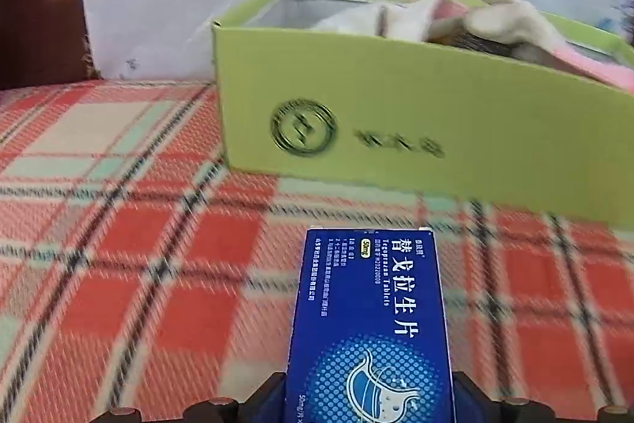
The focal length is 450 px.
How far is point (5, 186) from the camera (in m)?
0.224
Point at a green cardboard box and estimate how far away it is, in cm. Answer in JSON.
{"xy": [434, 120], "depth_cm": 21.6}
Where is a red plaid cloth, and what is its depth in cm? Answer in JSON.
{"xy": [83, 259], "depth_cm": 19.4}
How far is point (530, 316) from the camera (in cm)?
20.2
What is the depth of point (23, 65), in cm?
33.0
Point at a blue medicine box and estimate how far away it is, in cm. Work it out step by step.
Pixel: (370, 383)
Opposite edges: (289, 358), (448, 358)
Size in the image = 448 - 289 = 159 px
Physical size ≈ 5.2 cm
Depth = focal length · physical size / size in the image = 450 · 5.2 / 159 = 14.7 cm
